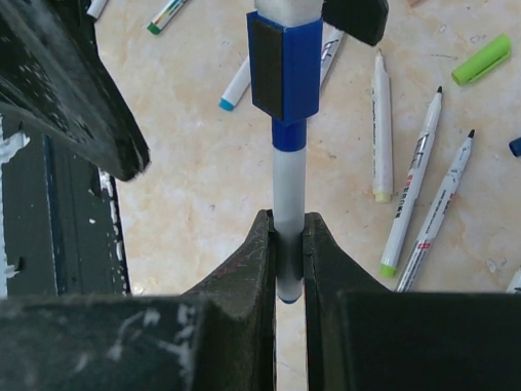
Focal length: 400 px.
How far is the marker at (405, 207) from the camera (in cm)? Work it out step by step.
True size ≈ 13.2 cm
Edges: (384, 276), (441, 90)
Size in the image = √((441 − 384)² + (276 − 90)²) = 195 px
Depth = focal length × true size ÷ size in the image = 400 × 13.2 ÷ 195 = 27.1 cm
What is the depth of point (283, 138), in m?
0.10
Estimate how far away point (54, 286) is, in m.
0.33
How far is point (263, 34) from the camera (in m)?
0.08
